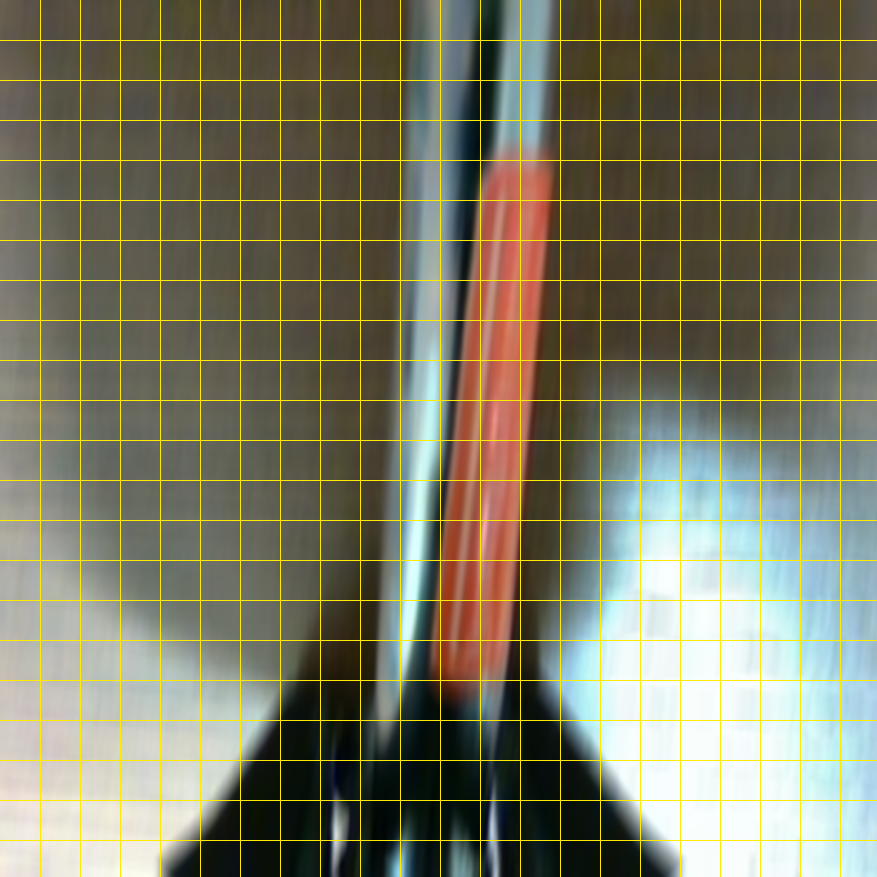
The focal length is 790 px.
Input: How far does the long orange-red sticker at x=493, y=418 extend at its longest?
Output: 5.0 cm
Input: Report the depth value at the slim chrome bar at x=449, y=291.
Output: 7.0 cm
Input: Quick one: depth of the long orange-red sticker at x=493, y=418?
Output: 7.2 cm
